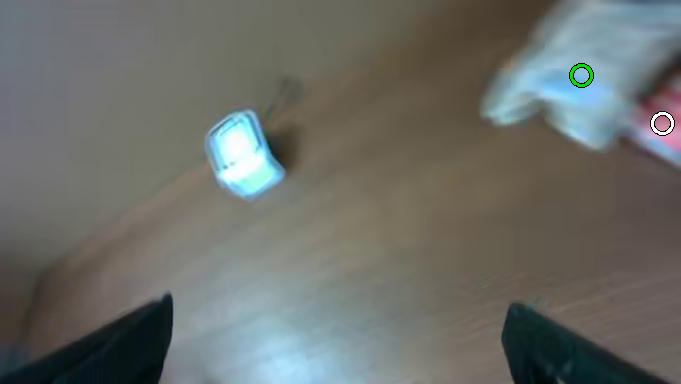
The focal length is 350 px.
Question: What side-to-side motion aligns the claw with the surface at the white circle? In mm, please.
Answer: Right by 311 millimeters

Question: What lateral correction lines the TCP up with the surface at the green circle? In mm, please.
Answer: Right by 261 millimeters

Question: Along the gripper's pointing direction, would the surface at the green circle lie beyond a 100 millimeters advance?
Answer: Yes

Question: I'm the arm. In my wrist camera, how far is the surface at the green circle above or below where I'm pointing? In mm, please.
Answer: Up by 30 millimeters

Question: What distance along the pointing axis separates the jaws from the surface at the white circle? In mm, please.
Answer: About 256 millimeters

